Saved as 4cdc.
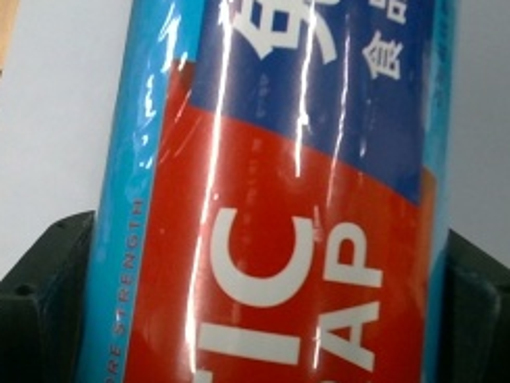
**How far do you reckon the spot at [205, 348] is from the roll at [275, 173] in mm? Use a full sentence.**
From the spot at [205, 348] to the roll at [275, 173] it is 27 mm.

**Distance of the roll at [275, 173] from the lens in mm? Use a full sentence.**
Looking through the camera, the roll at [275, 173] is about 66 mm away.

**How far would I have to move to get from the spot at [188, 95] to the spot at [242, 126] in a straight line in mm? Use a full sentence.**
Between the spot at [188, 95] and the spot at [242, 126], the distance is 10 mm.

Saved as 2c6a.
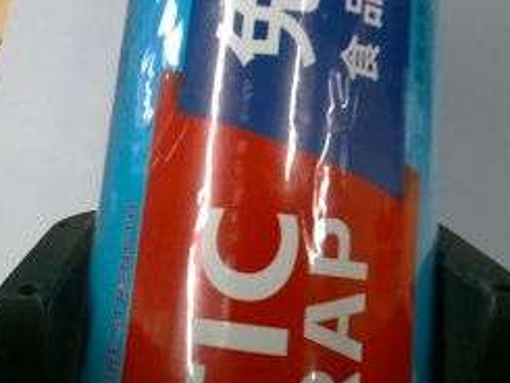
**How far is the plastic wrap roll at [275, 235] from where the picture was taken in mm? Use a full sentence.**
The plastic wrap roll at [275, 235] appears at a camera distance of 67 mm.

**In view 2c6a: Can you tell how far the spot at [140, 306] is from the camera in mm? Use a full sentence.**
The range from the camera to the spot at [140, 306] is 67 mm.

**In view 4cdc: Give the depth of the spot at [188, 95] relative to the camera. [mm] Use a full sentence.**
The spot at [188, 95] appears at a camera distance of 70 mm.

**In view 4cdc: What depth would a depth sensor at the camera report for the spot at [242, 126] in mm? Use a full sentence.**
The spot at [242, 126] sits 68 mm from the camera.

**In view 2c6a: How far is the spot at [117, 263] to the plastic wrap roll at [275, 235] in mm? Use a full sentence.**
The 3D distance between the spot at [117, 263] and the plastic wrap roll at [275, 235] comes to 26 mm.

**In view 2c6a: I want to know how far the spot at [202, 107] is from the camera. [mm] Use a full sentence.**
From the lens, the spot at [202, 107] is about 71 mm away.

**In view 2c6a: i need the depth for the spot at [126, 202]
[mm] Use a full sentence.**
The photo places the spot at [126, 202] at a depth of 73 mm.

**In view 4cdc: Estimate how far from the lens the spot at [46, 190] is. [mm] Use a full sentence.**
Along the camera's viewing axis, the spot at [46, 190] is 334 mm out.

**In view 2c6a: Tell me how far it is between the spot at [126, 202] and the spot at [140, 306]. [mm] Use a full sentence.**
The distance separating the spot at [126, 202] and the spot at [140, 306] is roughly 17 mm.

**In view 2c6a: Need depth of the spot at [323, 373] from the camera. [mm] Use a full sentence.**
The spot at [323, 373] has a depth from the camera of 65 mm.

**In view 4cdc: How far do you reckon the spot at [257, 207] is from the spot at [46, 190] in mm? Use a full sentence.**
distance from the spot at [257, 207] to the spot at [46, 190] is roughly 314 mm

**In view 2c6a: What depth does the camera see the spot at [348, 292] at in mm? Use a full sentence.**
The spot at [348, 292] lies at roughly 68 mm from the camera.

